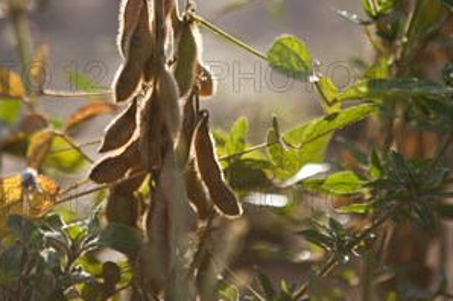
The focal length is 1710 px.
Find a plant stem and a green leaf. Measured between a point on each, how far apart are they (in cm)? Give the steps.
Plant stem: pixel (227, 37), depth ≈ 77.3 cm
Green leaf: pixel (312, 140), depth ≈ 80.7 cm
Offset across the image ≈ 6.5 cm
Depth offset = 80.7 - 77.3 = 3.4 cm
Total distance = sqrt(offset across the image^2 + depth offset^2) = sqrt(6.5^2 + 3.4^2) = 7.3 cm
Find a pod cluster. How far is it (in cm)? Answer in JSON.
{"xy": [157, 23], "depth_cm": 75.2}
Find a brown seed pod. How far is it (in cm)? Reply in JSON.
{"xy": [136, 57], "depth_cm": 75.2}
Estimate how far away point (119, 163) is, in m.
0.784
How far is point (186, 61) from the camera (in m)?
0.767
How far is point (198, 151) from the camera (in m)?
0.780
